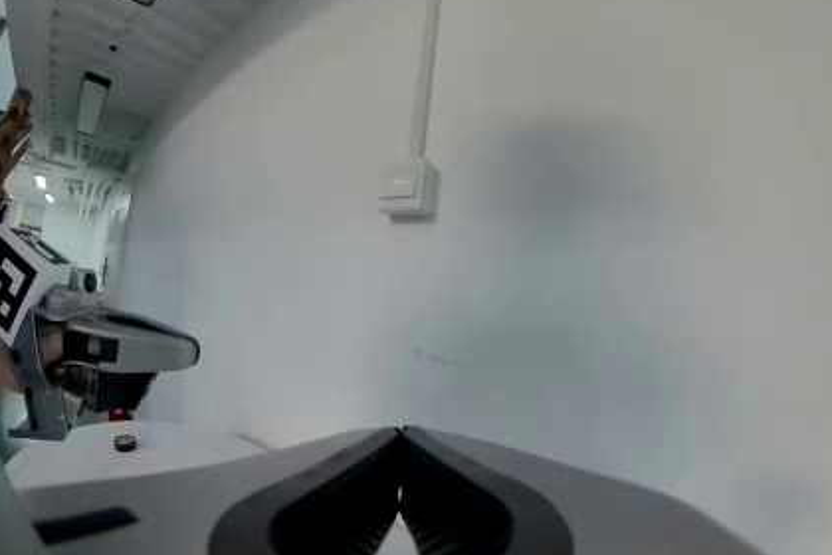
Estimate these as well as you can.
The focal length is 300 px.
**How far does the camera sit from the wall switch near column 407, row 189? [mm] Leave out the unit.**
458

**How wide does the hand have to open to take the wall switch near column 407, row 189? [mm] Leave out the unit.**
91

